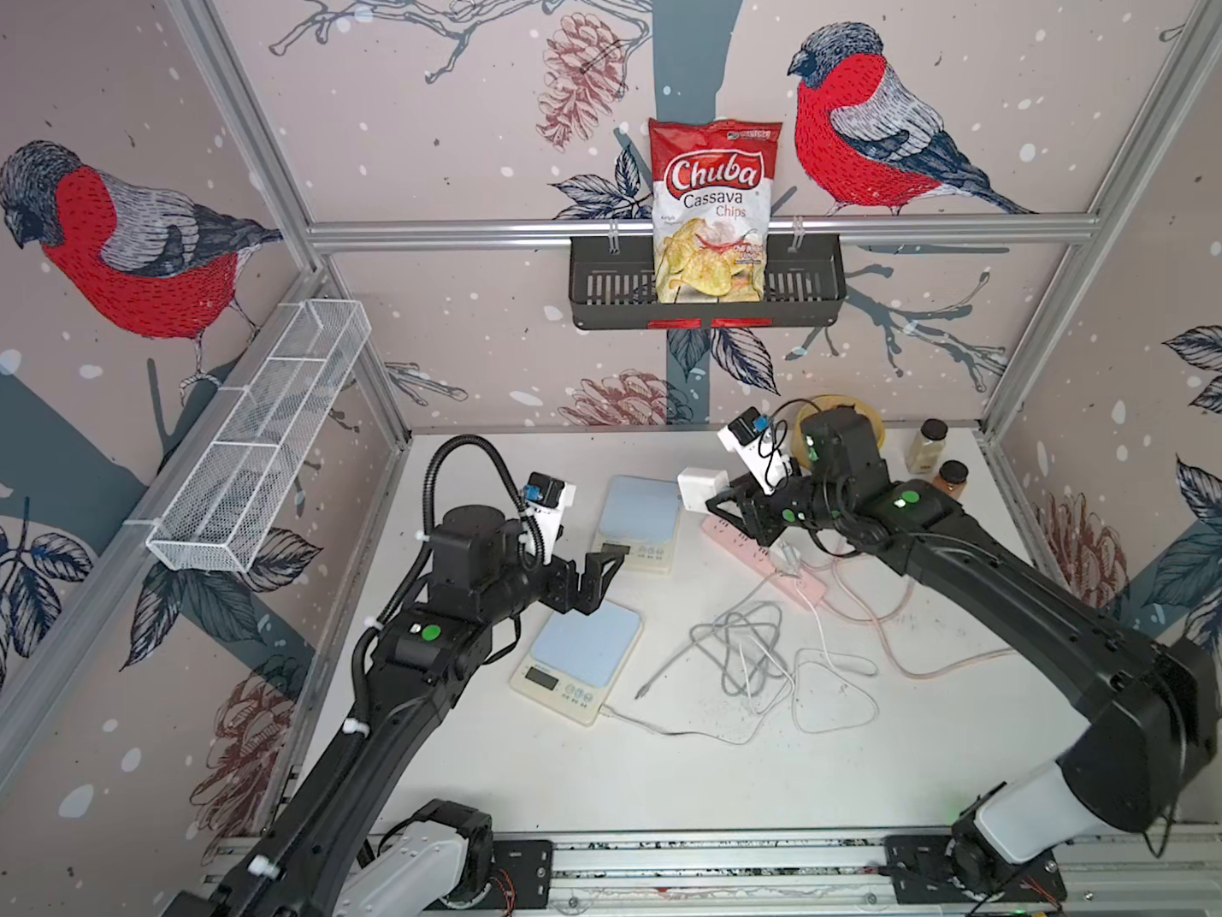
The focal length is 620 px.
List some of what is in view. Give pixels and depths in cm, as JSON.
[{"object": "white USB cable", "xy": [752, 739], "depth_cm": 85.3}]
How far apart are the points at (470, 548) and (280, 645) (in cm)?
55.0
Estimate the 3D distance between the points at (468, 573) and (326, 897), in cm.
24.7
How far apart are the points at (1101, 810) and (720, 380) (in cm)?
88.7
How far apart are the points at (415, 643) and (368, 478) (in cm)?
75.3
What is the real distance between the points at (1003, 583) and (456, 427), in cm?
105.9
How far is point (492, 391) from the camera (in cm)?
122.3
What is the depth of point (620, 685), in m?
0.900
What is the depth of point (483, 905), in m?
0.719
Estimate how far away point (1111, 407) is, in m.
0.946
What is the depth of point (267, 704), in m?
0.870
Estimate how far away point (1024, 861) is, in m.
0.616
